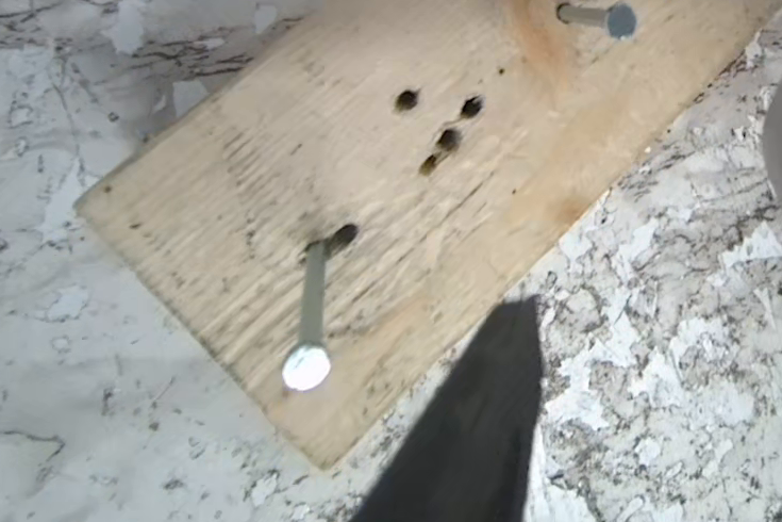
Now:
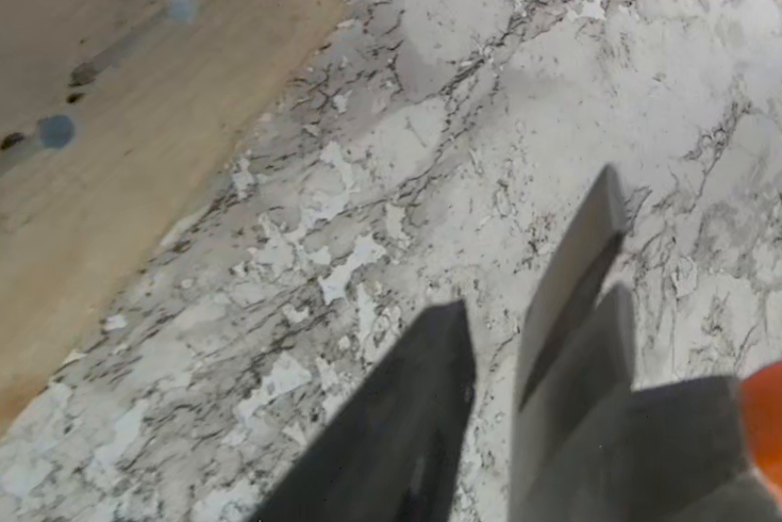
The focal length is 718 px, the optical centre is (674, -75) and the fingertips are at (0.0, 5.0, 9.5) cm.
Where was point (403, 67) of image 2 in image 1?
out of view
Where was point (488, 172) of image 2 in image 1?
out of view
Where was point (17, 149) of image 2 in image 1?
out of view
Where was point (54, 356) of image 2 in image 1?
[601, 183]
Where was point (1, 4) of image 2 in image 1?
out of view
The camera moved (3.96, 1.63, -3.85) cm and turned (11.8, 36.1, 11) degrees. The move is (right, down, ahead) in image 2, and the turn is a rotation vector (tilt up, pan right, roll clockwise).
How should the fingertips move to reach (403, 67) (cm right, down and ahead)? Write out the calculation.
Match in image 1: out of view, so can't triangulate
Estimated depth ≈ 31.6 cm
Right of the camera ≈ -11.9 cm
Down from the camera ≈ 5.9 cm
Offset = (right, down, depth) − fingertips = (-11.9, 5.9, 31.6) − (0.0, 5.0, 9.5) = (-11.9, 0.9, 22.1) cm
Would closing now pinch that exact spot? no
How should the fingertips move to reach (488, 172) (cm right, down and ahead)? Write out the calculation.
Match in image 1: out of view, so can't triangulate
Estimated depth ≈ 33.4 cm
Right of the camera ≈ -8.7 cm
Down from the camera ≈ 10.7 cm
Offset = (right, down, depth) − fingertips = (-8.7, 10.7, 33.4) − (0.0, 5.0, 9.5) = (-8.7, 5.7, 23.9) cm
Would closing now pinch that exact spot? no
